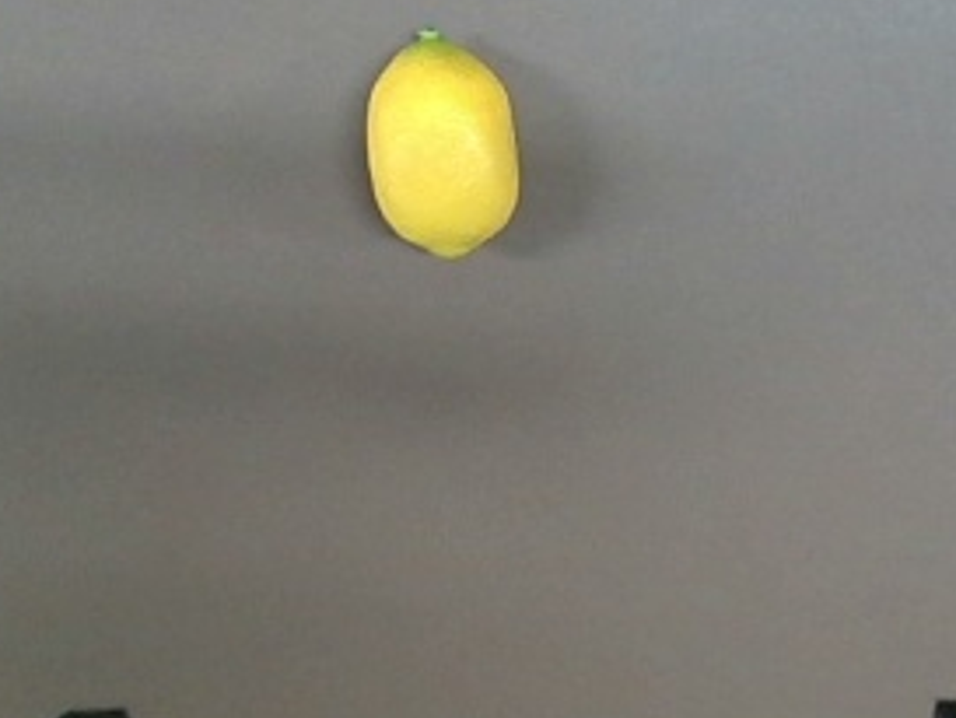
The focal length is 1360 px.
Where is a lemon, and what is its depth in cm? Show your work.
Position in the image: (446, 145)
Opposite edges: (442, 36), (442, 257)
Size in pixels = 257 - 36 = 221 px
Actual size ~ 9.0 cm
Depth = focal length * actual size / size in pixels = 1360 * 9.0 / 221 = 55.4 cm
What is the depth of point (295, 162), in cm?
59.0
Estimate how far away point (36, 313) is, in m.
0.604
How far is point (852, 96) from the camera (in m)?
0.577
